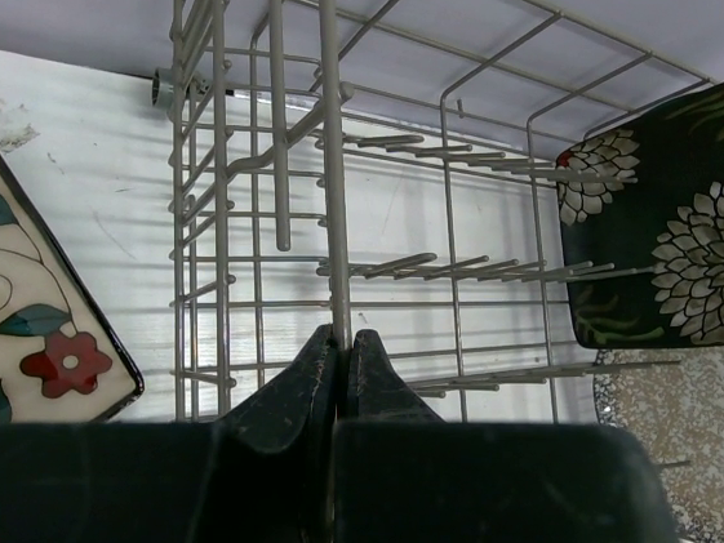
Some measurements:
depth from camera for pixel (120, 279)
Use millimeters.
322 millimeters
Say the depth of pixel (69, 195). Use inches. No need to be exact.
12 inches
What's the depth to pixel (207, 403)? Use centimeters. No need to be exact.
33 centimeters
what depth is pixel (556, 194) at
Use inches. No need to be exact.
19 inches
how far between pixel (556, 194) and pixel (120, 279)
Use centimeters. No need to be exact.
39 centimeters
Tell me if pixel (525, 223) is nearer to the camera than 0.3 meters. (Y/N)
N
